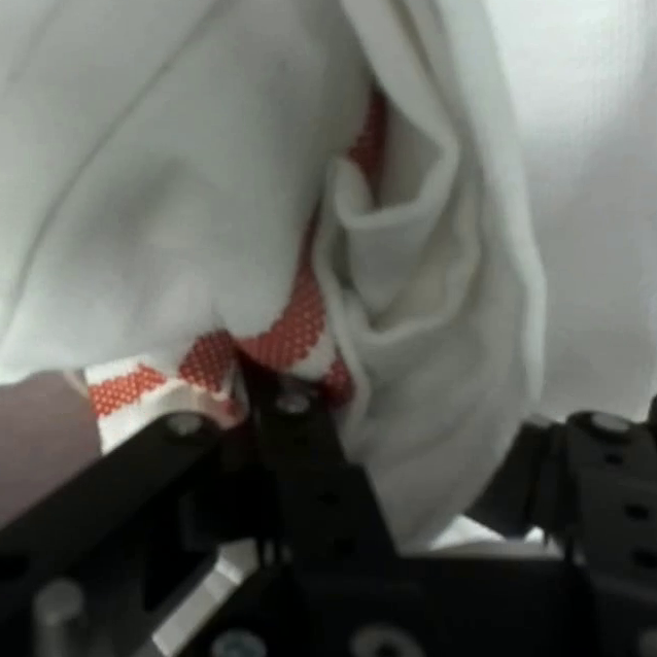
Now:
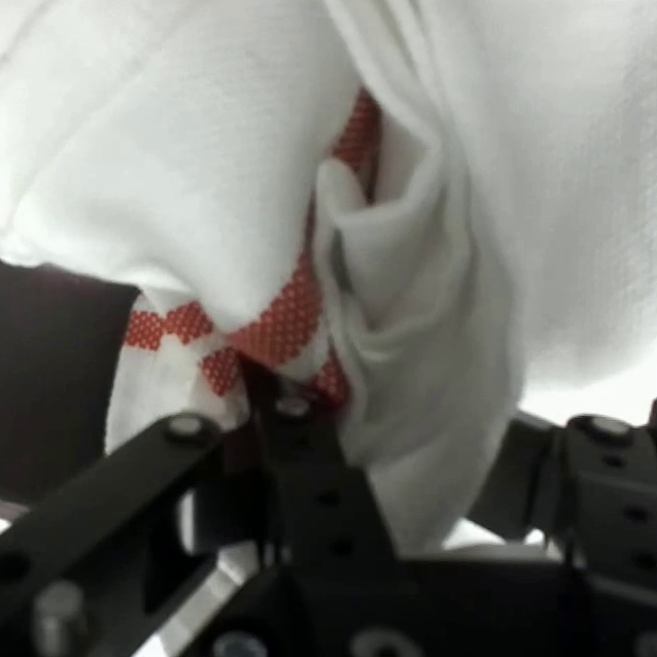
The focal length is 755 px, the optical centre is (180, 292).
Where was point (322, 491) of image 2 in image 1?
on the gripper
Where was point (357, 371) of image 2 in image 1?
moved
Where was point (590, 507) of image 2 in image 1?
on the gripper
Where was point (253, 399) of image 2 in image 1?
on the gripper
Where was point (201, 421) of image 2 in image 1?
on the gripper
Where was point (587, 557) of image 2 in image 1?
on the gripper
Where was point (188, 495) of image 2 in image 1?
on the gripper
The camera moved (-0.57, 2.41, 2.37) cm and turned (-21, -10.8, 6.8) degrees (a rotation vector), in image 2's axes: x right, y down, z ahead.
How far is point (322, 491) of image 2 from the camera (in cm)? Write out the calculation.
In image 1: it moves with the camera, so can't triangulate
Depth by eye ~ 9.7 cm
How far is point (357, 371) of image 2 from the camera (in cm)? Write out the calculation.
In image 1: it moved, so can't triangulate
Depth by eye ~ 13.2 cm
